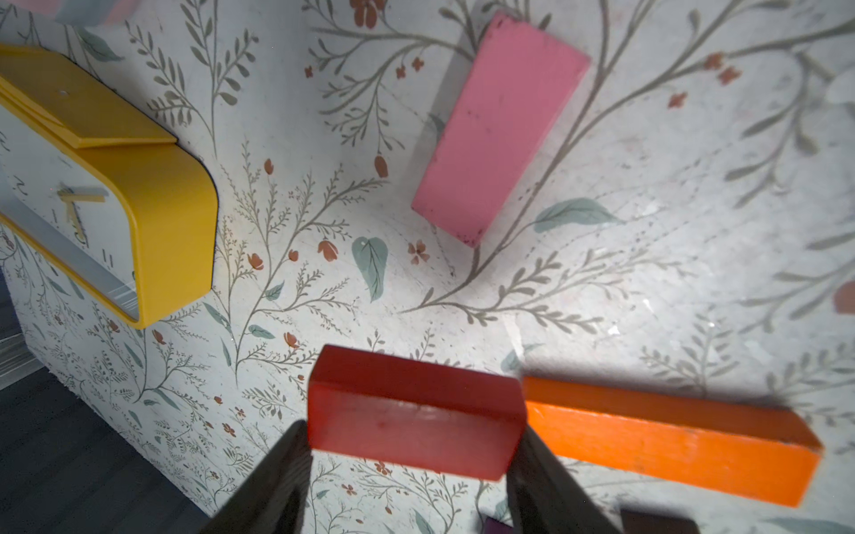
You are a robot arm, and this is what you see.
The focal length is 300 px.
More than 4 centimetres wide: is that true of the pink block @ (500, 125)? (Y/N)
N

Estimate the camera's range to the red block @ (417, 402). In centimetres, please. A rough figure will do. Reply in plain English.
From where the picture was taken, the red block @ (417, 402) is about 8 centimetres away.

